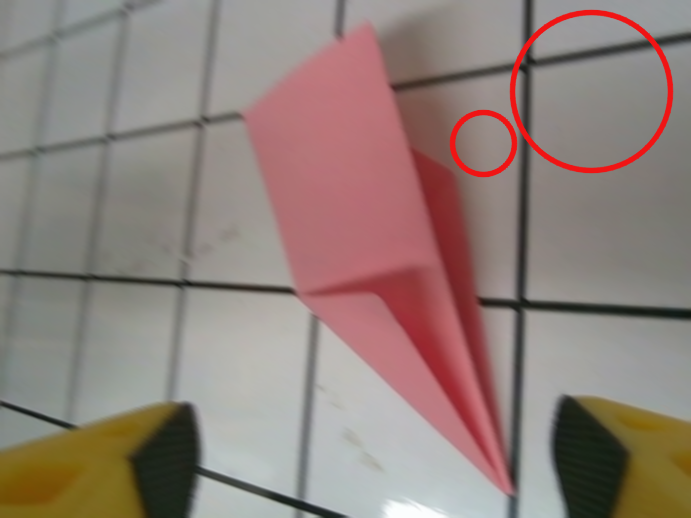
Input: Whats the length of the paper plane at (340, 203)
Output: Approx. 16.5 cm.
